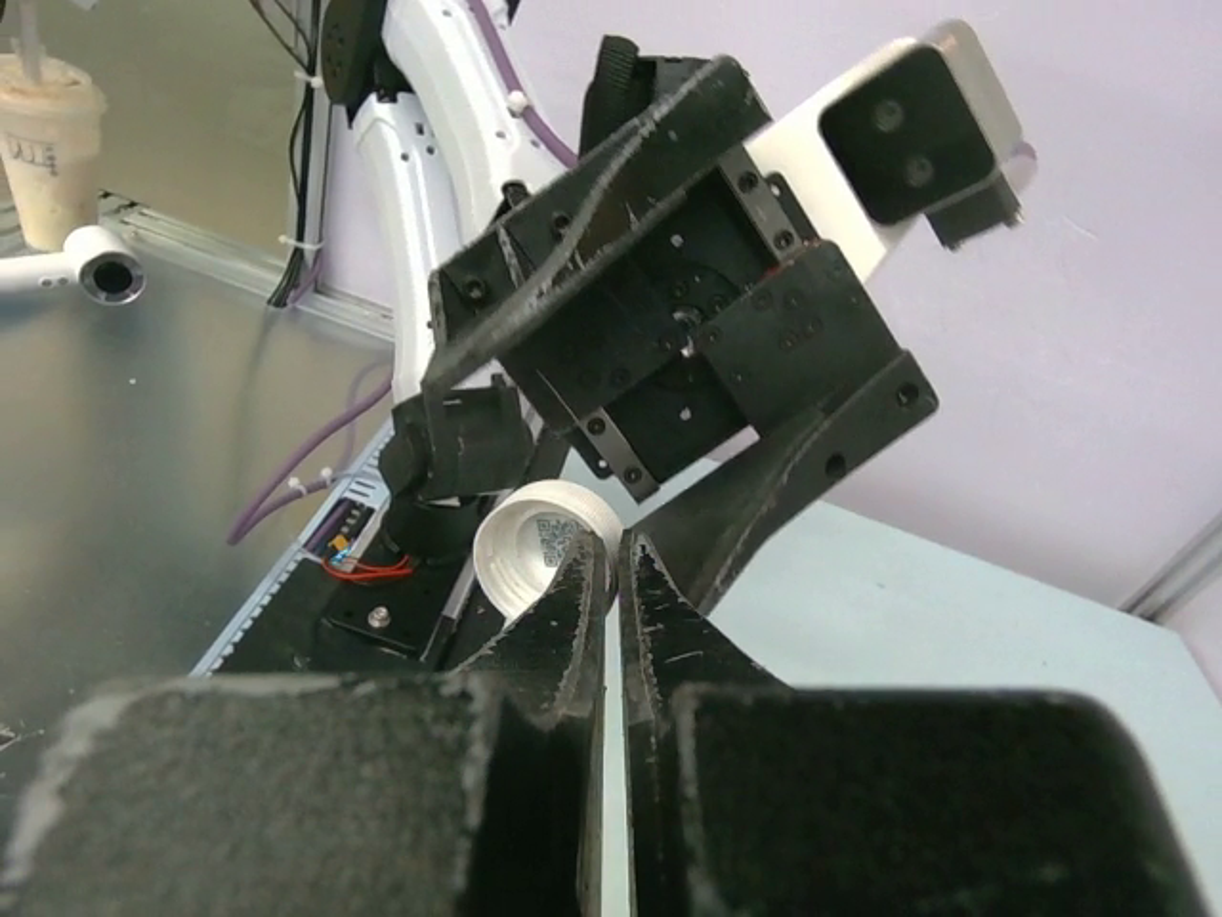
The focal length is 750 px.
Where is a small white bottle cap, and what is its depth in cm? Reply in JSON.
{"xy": [524, 535], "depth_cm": 15.0}
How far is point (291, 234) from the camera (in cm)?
76.6
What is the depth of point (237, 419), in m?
0.620
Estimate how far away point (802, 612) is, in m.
0.653
